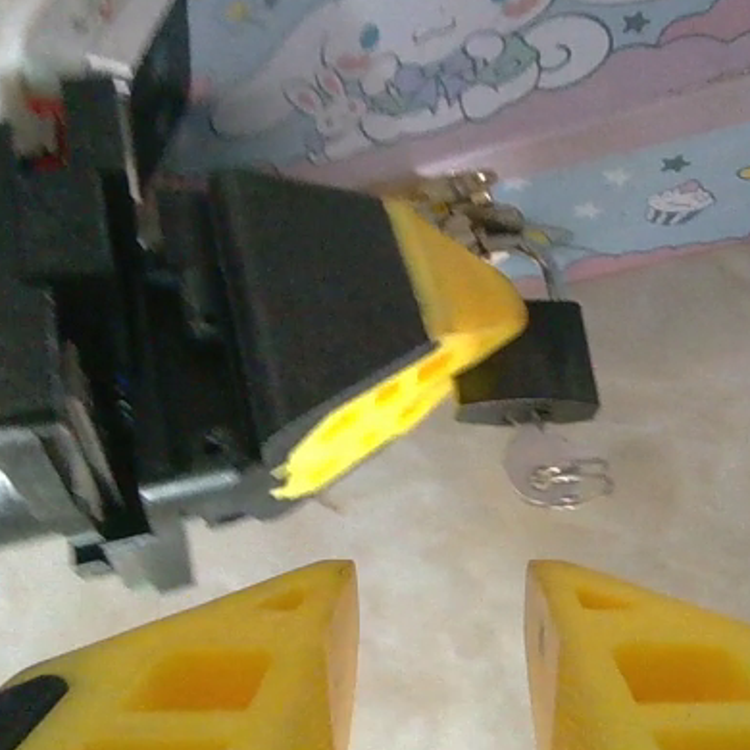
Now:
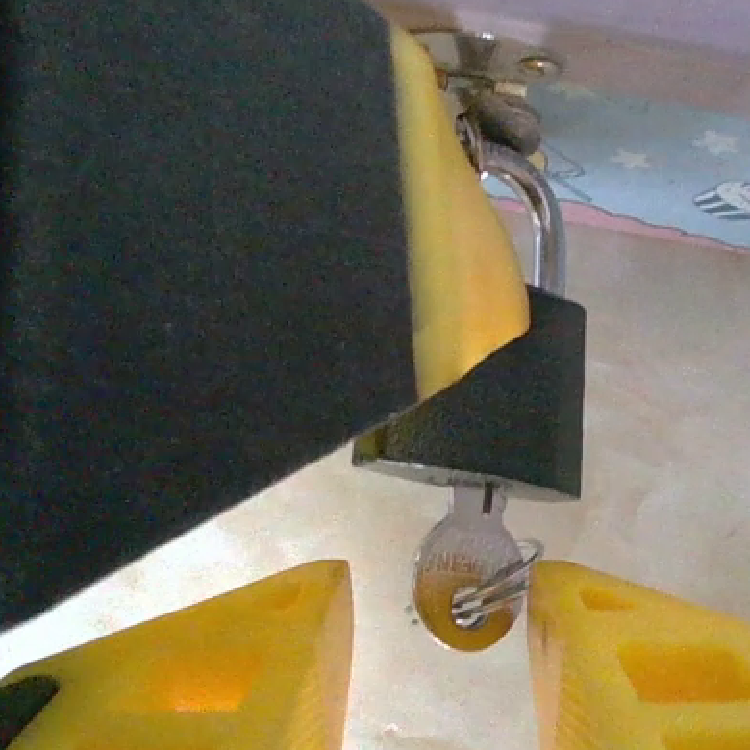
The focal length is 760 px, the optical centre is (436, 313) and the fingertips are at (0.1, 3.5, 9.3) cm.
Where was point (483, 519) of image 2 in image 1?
[541, 437]
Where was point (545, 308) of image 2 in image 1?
[543, 309]
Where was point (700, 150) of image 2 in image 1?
[614, 186]
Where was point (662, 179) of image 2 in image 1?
[616, 215]
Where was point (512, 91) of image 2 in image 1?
[480, 197]
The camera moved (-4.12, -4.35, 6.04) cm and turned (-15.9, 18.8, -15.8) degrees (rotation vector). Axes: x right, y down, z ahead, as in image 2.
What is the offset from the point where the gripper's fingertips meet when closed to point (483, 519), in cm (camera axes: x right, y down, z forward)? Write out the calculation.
In image 1: (541, 437)
Lens distortion: small
Without the rotation = (541, 437) rotated by (15.9, -18.8, 15.8) degrees = (282, 215)
Disparity in y = 215 - 519 = -304 px
Pixels from centre = 215 - 313 = -98 px
Depth = (focal length * move down - pixels from centre * move ahead) / disparity = (760 * (-4.35) - (-98) * 6.04) / (-304) = (-3306 - (-591.92)) / (-304) = -2714.08 / (-304) = 8.9 cm
Right of the camera = (x - centre x) * depth / focal length = (483 - 436) * 8.9 / 760 = 0.6 cm
Down from the camera = (y - centre y) * depth / focal length = (519 - 313) * 8.9 / 760 = 2.4 cm
From the fingertips = (right, down, depth) - fingertips = (0.6, 2.4, 8.9) - (0.1, 3.5, 9.3) = (0.5, -1.1, -0.4) cm
Between the fingers? maybe
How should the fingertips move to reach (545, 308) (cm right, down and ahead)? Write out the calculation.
In image 1: (543, 309)
Lens distortion: small
Without the rotation = (543, 309) rotated by (15.9, -18.8, 15.8) degrees = (319, 88)
Disparity in x = 319 - 545 = -226 px
Pixels from centre = 319 - 436 = -117 px
Depth = (focal length * move right - pixels from centre * move ahead) / disparity = (760 * (-4.12) - (-117) * 6.04) / (-226) = (-3131.2 - (-706.68)) / (-226) = -2424.52 / (-226) = 10.7 cm
Right of the camera = (x - centre x) * depth / focal length = (545 - 436) * 10.7 / 760 = 1.5 cm
Down from the camera = (y - centre y) * depth / focal length = (308 - 313) * 10.7 / 760 = -0.1 cm
From the fingertips = (right, down, depth) - fingertips = (1.5, -0.1, 10.7) - (0.1, 3.5, 9.3) = (1.4, -3.6, 1.4) cm
Between the fingers? no
